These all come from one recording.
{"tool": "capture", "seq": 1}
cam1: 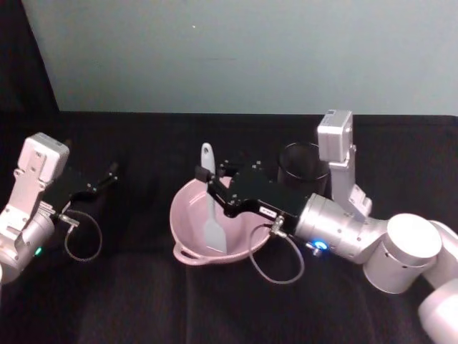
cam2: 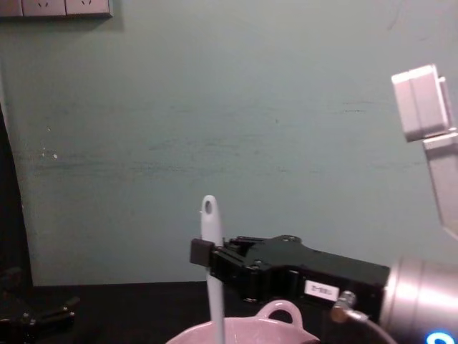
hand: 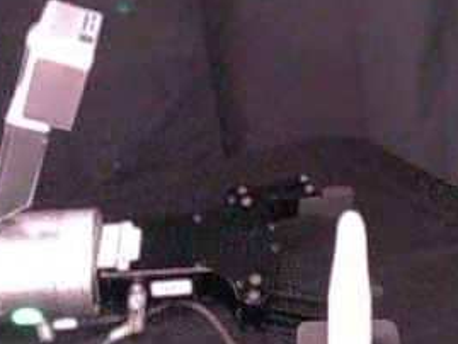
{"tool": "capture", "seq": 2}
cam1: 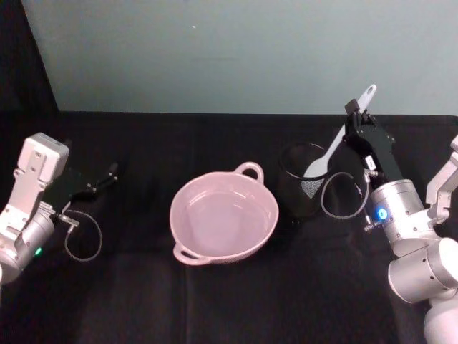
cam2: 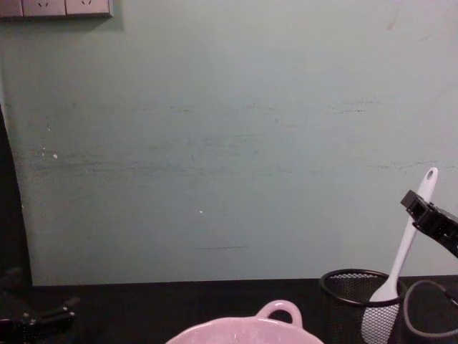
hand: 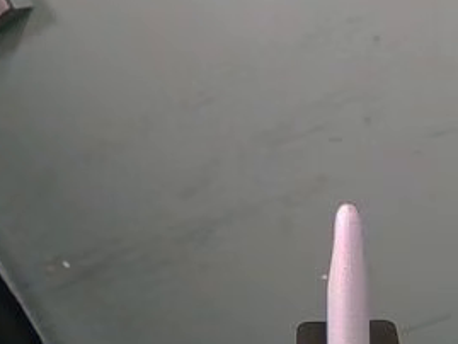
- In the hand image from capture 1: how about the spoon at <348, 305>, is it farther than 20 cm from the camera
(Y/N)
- N
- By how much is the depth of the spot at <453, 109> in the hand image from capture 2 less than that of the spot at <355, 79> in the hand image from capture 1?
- 21.4 cm
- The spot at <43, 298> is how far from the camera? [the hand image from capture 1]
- Approximately 36.5 cm
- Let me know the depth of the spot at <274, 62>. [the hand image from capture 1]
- Approximately 83.7 cm
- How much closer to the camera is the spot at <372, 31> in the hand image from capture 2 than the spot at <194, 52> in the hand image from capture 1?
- 14.5 cm
